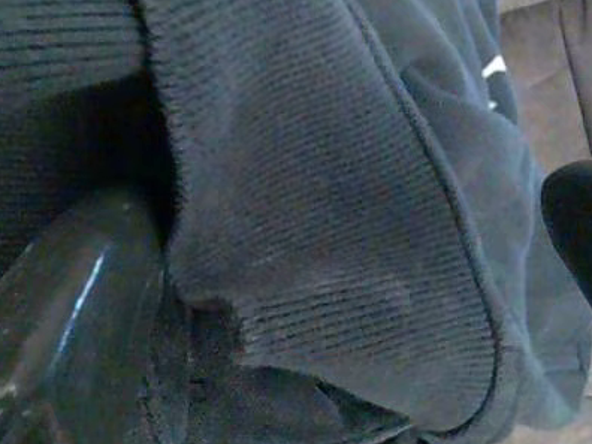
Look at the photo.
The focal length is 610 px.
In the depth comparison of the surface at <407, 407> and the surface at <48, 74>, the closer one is the surface at <48, 74>.
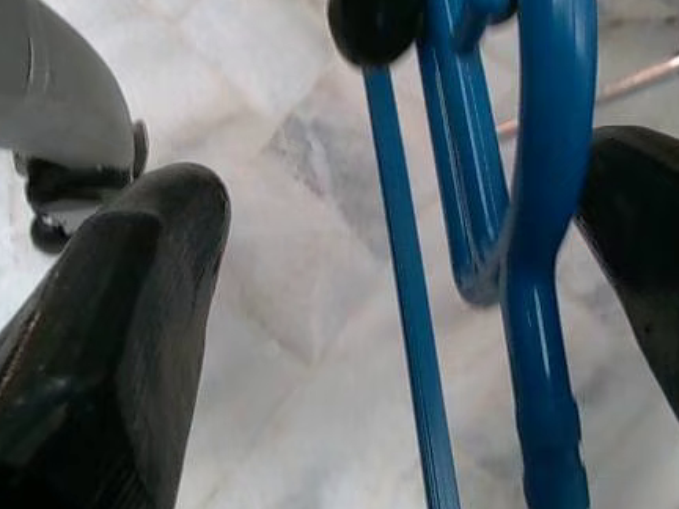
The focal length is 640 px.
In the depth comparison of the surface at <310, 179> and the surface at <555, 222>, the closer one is the surface at <555, 222>.
